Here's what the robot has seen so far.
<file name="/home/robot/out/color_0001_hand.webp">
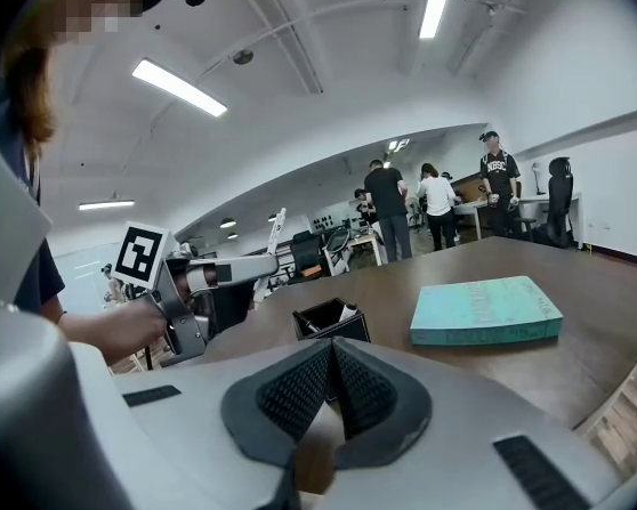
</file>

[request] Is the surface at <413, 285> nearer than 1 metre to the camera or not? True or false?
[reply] true
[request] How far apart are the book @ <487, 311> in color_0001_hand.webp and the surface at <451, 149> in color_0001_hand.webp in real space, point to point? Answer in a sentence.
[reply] Taking depth into account, the book @ <487, 311> in color_0001_hand.webp and the surface at <451, 149> in color_0001_hand.webp are 5.40 metres apart.
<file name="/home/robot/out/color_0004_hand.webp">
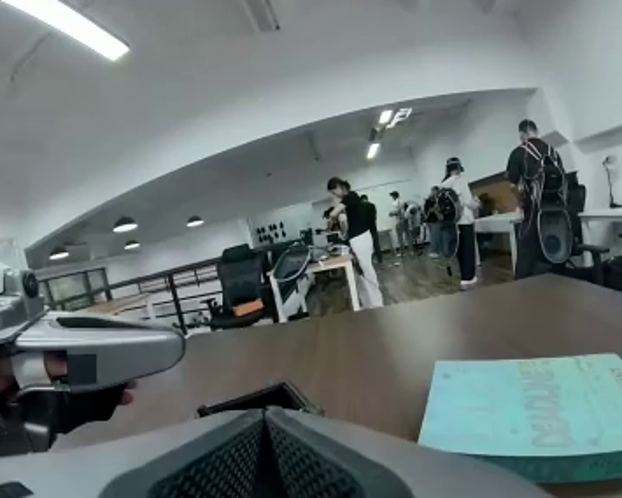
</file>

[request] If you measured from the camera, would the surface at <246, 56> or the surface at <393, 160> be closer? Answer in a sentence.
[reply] Of the surface at <393, 160> and the surface at <246, 56>, the one nearer the lens is the surface at <246, 56>.
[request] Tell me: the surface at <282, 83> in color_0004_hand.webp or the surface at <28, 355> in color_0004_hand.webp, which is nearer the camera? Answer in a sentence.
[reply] Depth-wise, of the surface at <282, 83> in color_0004_hand.webp and the surface at <28, 355> in color_0004_hand.webp, the nearer is the surface at <28, 355> in color_0004_hand.webp.
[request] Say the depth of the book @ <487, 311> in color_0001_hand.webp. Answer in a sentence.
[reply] The book @ <487, 311> in color_0001_hand.webp lies at roughly 0.20 metres from the camera.
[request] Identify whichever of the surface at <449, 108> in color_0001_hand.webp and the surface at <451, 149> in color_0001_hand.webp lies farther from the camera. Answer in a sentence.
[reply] In terms of distance to the camera, between the surface at <449, 108> in color_0001_hand.webp and the surface at <451, 149> in color_0001_hand.webp the larger belongs to the surface at <451, 149> in color_0001_hand.webp.
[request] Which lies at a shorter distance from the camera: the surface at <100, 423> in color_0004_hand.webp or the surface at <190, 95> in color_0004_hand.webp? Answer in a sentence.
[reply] Comparing how far the surface at <100, 423> in color_0004_hand.webp and the surface at <190, 95> in color_0004_hand.webp are from the camera, the nearer is the surface at <100, 423> in color_0004_hand.webp.
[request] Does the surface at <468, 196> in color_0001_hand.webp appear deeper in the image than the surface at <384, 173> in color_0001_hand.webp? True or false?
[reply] true
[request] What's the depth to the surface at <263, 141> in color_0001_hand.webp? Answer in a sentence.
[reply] The z-distance from the camera to the surface at <263, 141> in color_0001_hand.webp is 2.75 metres.
